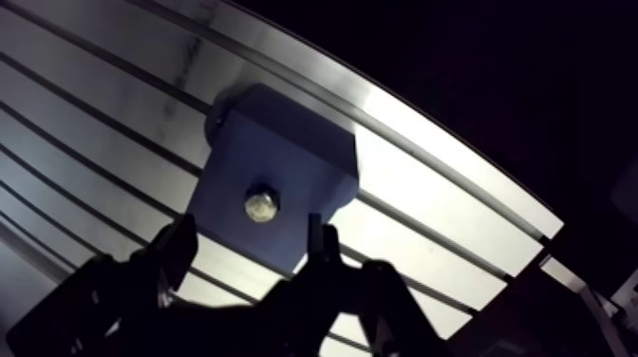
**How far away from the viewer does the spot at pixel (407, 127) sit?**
about 24.3 cm

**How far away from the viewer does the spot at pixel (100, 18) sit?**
about 21.8 cm

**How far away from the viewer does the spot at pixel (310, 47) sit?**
about 22.5 cm

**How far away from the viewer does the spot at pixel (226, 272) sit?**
about 31.8 cm

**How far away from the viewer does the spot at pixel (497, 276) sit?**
about 30.0 cm

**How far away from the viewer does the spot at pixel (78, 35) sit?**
about 23.0 cm

